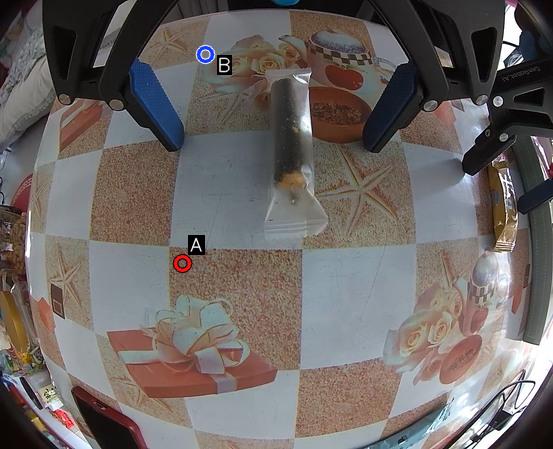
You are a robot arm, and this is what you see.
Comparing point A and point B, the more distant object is point B.
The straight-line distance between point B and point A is 17.7 cm.
